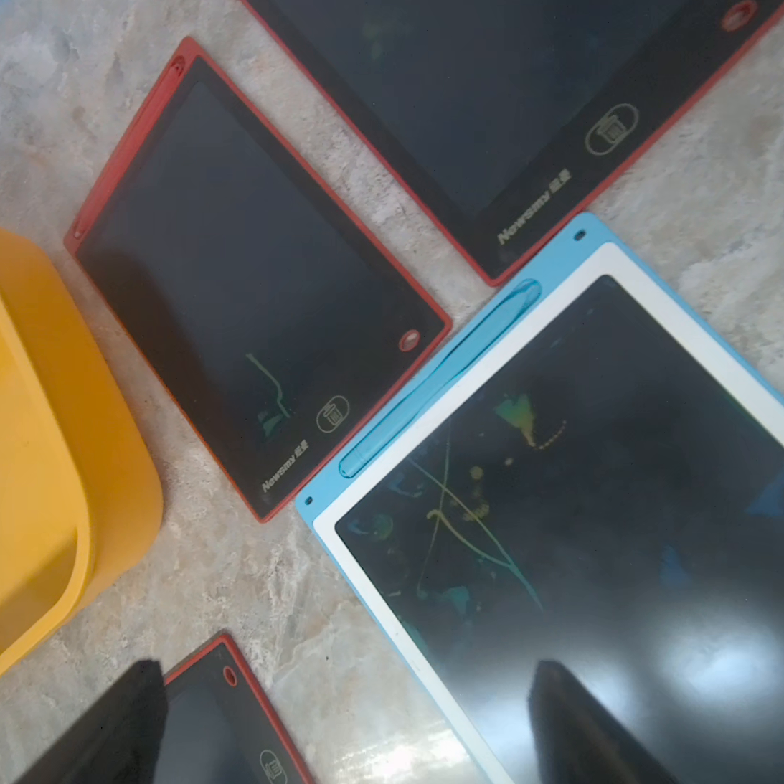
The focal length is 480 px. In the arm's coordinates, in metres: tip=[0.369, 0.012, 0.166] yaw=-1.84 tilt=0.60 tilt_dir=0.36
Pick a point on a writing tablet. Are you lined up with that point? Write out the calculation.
Writing tablet: pixel (270, 309)
Spot straight below the gripper: (468, 532)
Error right in the image ≈ -0.106 m
Error up in the image ≈ 0.105 m
Image right, in the arm's axes = (cos(yaw), sin(yaw)) = (cos(-1.84), sin(-1.84)) = (-0.266, -0.964)
Image up, in the arm's axes = (-sin(yaw), cos(yaw)) = (0.964, -0.266)
Move = error right × image right + error up × image up = -0.106 × (-0.266, -0.964) + 0.105 × (0.964, -0.266) = (0.129, 0.074) m
New position = tip + move = (0.369, 0.012) + (0.129, 0.074) = (0.498, 0.086) m
Length of the move = √(0.129² + 0.074²) = 0.149 m
Lined up (within 0.02 m)? 0.149 ≥ 0.02, so no
